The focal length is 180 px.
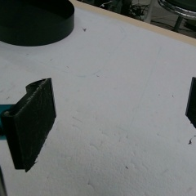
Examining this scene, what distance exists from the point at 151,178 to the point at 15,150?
141mm

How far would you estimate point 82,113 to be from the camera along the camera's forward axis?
0.214m

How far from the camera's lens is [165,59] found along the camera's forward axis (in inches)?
12.03

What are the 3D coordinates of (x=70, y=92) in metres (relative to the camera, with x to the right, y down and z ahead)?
(-0.035, -0.007, 0.235)

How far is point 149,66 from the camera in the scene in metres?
0.287

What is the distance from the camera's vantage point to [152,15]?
192.4 centimetres

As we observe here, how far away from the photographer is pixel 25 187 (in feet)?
0.517

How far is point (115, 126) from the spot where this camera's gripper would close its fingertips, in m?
0.098

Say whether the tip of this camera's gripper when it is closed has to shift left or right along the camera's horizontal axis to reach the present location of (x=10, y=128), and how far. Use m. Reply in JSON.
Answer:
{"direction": "left", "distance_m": 0.048}

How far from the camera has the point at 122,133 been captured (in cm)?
20.1

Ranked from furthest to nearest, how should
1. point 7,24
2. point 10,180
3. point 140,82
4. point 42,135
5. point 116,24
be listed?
point 116,24 > point 7,24 > point 140,82 > point 10,180 > point 42,135

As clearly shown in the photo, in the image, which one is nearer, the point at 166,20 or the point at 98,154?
the point at 98,154

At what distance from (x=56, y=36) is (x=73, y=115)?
15.9cm

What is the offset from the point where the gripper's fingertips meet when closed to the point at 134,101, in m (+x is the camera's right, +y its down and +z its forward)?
(0.034, -0.002, 0.122)

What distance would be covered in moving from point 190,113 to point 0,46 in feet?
0.956

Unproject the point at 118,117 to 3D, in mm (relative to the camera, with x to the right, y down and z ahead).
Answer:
(26, 24, 214)

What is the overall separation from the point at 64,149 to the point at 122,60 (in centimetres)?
17.3

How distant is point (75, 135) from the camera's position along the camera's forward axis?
0.638ft

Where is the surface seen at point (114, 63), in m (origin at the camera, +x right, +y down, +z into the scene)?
(0.027, -0.054, 0.283)

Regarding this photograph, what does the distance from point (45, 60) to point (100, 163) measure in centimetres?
17.6

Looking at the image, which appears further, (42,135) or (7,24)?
(7,24)

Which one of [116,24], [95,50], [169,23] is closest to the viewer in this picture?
[95,50]

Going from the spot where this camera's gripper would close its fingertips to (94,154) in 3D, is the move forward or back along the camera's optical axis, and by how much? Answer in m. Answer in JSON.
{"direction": "forward", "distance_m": 0.071}

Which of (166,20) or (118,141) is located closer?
(118,141)

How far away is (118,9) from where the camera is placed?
157.1 cm

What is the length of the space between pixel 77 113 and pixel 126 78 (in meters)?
0.096

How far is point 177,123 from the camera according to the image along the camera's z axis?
21.6 centimetres
